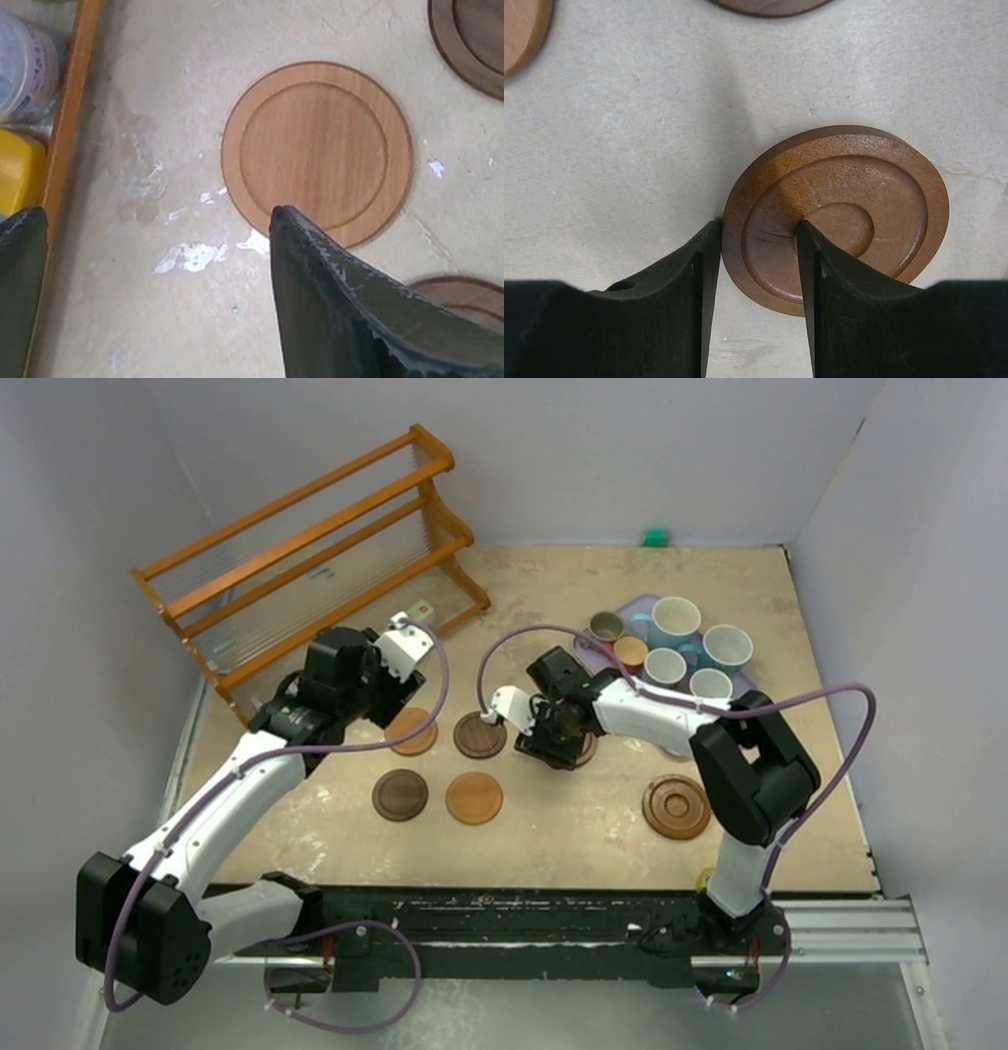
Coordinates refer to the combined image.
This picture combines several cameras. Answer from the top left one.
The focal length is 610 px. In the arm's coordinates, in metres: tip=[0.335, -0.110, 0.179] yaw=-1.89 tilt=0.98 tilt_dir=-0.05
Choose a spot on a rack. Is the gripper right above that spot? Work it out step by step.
Rack: at (86, 49)
Spot straight below the gripper: (289, 197)
Error right in the picture ~ -0.097 m
Error up in the picture ~ 0.074 m
Picture right, in the arm's axes = (cos(yaw), sin(yaw)) = (cos(-1.89), sin(-1.89)) = (-0.314, -0.949)
Picture up, in the arm's axes = (-sin(yaw), cos(yaw)) = (0.949, -0.314)
Move = error right * picture right + error up * picture up = -0.097 * (-0.314, -0.949) + 0.074 * (0.949, -0.314) = (0.101, 0.069) m
Goal = tip + move = (0.335, -0.110) + (0.101, 0.069) = (0.436, -0.041) m
Distance to move = sqrt(0.101**2 + 0.069**2) = 0.122 m
Lined up (within 0.02 m)? 0.122 >= 0.02, so no
